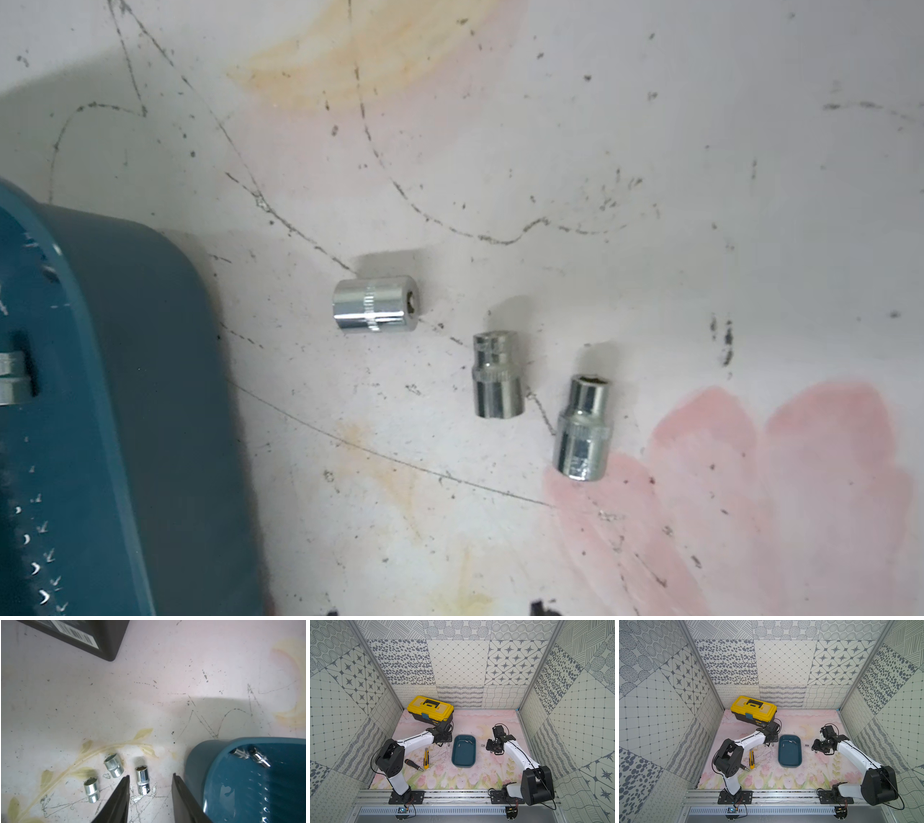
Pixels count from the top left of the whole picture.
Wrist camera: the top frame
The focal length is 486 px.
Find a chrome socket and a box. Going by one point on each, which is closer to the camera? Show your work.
Chrome socket: pixel (7, 379), depth ~ 23.0 cm
Box: pixel (161, 392), depth ~ 15.6 cm
Comparison: 15.6 < 23.0
Answer: box
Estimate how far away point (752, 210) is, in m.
0.140
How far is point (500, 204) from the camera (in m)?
0.160
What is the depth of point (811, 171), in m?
0.135
